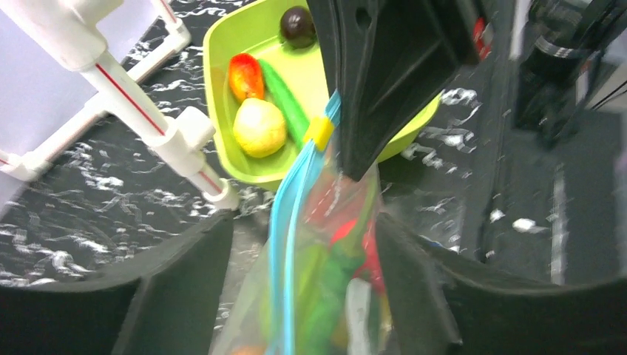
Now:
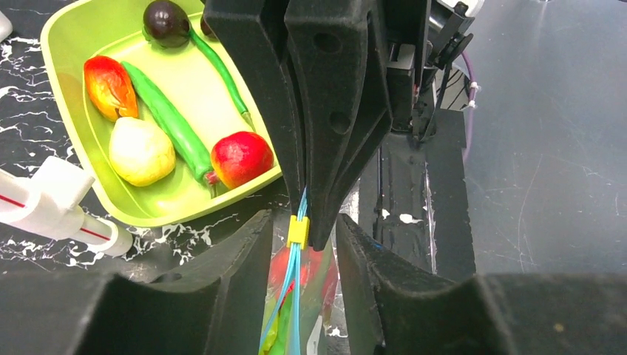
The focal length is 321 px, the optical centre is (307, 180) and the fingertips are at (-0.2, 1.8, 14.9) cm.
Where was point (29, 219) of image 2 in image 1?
[166, 147]
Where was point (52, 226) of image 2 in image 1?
[180, 159]
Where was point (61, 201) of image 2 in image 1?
[189, 141]
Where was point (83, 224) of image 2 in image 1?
[202, 168]
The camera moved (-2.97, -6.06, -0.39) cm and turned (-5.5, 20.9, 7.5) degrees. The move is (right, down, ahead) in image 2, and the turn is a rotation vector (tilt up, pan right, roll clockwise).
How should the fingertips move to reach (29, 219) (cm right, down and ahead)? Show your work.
Same point in image 1: (166, 147)
Lens distortion: small
Without the rotation = (166, 147) rotated by (5.5, -20.9, -7.5) degrees = (-20, 135)
Disparity in y = 135 − 219 = -84 px
Pixels from centre = 135 − 180 = -45 px
Depth = (focal length × move down − pixels from centre × move ahead) ÷ disparity = (321 × (-6.06) − (-45) × (-0.39)) ÷ (-84) = (-1945.26 − 17.55) ÷ (-84) = -1962.81 ÷ (-84) = 23.4 cm
Right of the camera ≈ -20.7 cm
Down from the camera ≈ 2.9 cm
From the fingertips = (right, down, depth) − fingertips = (-20.7, 2.9, 23.4) − (-0.2, 1.8, 14.9) = (-20.5, 1.1, 8.5) cm
Between the fingers? no
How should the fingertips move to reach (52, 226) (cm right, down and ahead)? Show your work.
Same point in image 1: (180, 159)
Lens distortion: small
Without the rotation = (180, 159) rotated by (5.5, -20.9, -7.5) degrees = (6, 148)
Disparity in y = 148 − 226 = -78 px
Pixels from centre = 148 − 180 = -32 px
Depth = (focal length × move down − pixels from centre × move ahead) ÷ disparity = (321 × (-6.06) − (-32) × (-0.39)) ÷ (-78) = (-1945.26 − 12.48) ÷ (-78) = -1957.74 ÷ (-78) = 25.1 cm
Right of the camera ≈ -20.3 cm
Down from the camera ≈ 3.7 cm
From the fingertips = (right, down, depth) − fingertips = (-20.3, 3.7, 25.1) − (-0.2, 1.8, 14.9) = (-20.1, 1.9, 10.2) cm
Between the fingers? no
